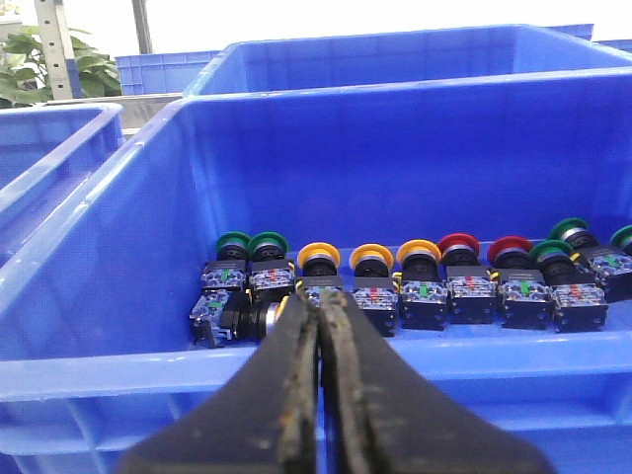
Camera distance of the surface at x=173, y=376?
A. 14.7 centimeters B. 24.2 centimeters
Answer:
A. 14.7 centimeters
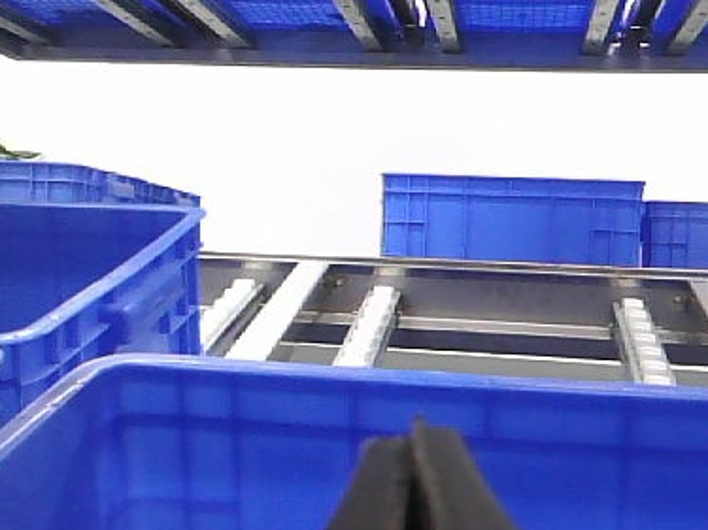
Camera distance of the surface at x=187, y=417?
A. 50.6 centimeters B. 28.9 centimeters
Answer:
A. 50.6 centimeters
